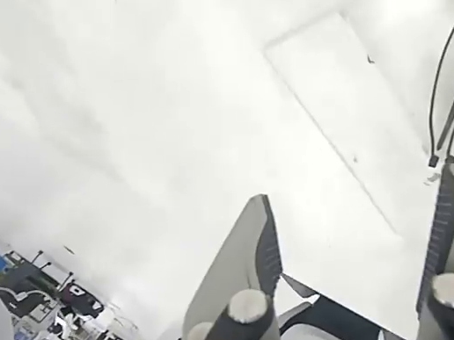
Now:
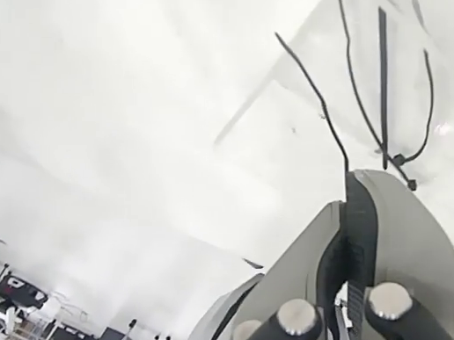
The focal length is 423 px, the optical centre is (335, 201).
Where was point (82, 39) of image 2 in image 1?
[176, 70]
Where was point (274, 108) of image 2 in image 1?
[339, 139]
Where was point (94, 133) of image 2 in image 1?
[174, 152]
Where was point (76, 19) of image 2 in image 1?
[174, 52]
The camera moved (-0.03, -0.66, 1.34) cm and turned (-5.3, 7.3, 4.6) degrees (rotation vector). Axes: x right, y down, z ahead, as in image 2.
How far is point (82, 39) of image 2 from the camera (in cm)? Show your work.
In image 1: (176, 70)
Lens distortion: too large to triangulate
Estimated depth ≈ 19.1 cm
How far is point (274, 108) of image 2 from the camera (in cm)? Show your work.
In image 1: (339, 139)
Lens distortion: small
With the camera's turn undone = (339, 139) rotated by (5.3, -7.3, -4.6) degrees = (278, 100)
Disparity in y = 100 - 108 = -8 px, too small to triangulate
Estimated depth ≈ 18.5 cm
